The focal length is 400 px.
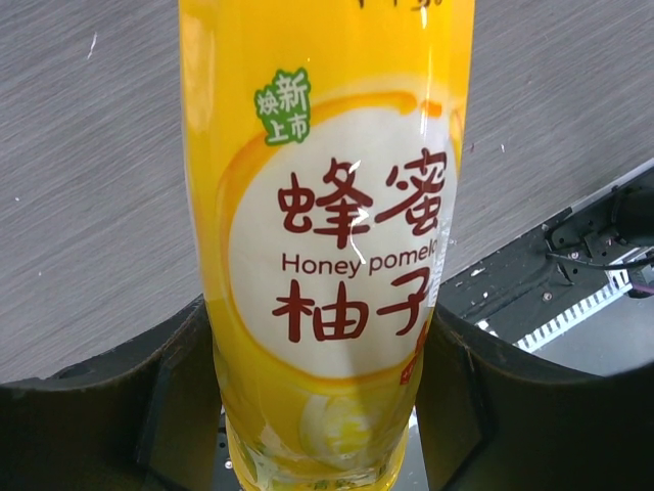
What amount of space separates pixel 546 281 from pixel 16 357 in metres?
0.56

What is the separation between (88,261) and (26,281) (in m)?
0.06

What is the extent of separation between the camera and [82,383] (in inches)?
2.52

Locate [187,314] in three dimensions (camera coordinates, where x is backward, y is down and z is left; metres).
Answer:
(-0.114, 0.019, 0.040)

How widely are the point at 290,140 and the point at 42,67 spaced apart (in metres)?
0.42

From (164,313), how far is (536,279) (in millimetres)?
406

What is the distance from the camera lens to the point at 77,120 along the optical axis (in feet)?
1.23

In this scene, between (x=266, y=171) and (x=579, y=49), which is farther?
(x=579, y=49)

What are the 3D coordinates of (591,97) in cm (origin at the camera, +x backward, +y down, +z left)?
(-43.9, -16.6, -29.1)

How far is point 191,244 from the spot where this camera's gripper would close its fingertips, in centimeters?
28.4

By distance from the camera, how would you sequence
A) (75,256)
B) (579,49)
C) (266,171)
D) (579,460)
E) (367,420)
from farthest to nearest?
(579,49)
(75,256)
(367,420)
(266,171)
(579,460)

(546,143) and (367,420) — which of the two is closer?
(367,420)

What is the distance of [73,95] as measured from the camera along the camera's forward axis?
371 mm

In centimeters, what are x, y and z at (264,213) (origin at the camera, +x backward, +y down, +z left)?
(-7.7, -0.7, 1.2)

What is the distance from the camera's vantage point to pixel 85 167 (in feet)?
1.24

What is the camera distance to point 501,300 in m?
0.45

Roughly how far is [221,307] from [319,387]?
2.9 centimetres

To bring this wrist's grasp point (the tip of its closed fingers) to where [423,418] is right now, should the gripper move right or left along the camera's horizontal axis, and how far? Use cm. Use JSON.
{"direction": "right", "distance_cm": 3.2}

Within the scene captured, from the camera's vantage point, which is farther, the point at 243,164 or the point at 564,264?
the point at 564,264

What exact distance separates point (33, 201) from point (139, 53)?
0.17 meters

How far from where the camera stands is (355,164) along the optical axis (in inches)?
2.86

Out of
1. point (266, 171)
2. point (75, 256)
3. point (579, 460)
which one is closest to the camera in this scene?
point (579, 460)

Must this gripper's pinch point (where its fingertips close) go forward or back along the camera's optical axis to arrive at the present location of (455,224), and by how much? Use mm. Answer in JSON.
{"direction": "forward", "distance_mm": 285}

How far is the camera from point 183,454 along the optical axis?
94 millimetres

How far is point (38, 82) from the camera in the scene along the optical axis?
0.37 m

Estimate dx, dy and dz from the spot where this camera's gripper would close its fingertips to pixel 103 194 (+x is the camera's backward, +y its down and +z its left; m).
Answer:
(-0.234, -0.069, 0.213)

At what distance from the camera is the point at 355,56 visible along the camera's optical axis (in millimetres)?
67
